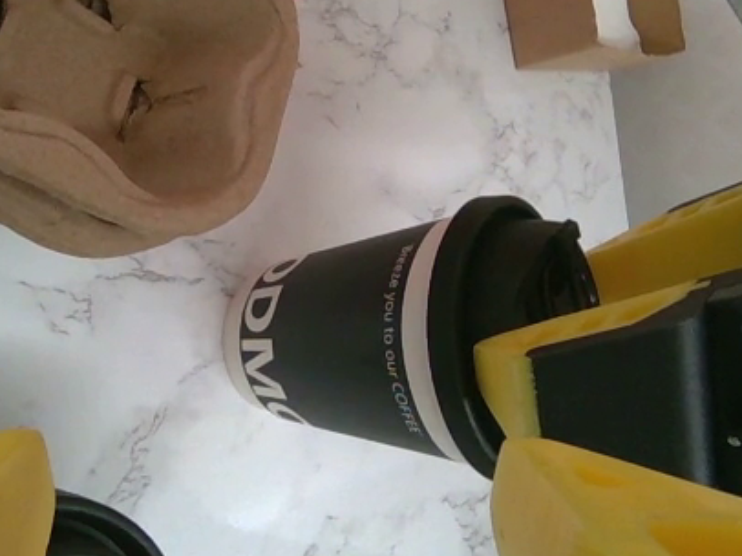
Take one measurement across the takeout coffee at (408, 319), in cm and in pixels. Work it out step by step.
Real size: about 7.3 cm
Opposite edges: (374, 440), (436, 222)
Size in the image = sqrt((436 - 374)^2 + (440 - 222)^2) = 227 px
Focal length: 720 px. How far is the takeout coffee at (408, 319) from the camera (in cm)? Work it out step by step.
Depth = focal length * real size / size in the image = 720 * 7.3 / 227 = 23.2 cm
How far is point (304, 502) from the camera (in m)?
0.31
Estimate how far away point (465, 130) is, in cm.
43.5
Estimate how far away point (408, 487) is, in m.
0.36
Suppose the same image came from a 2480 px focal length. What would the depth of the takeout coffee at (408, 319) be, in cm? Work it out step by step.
Depth = focal length * real size / size in the image = 2480 * 7.3 / 227 = 79.8 cm
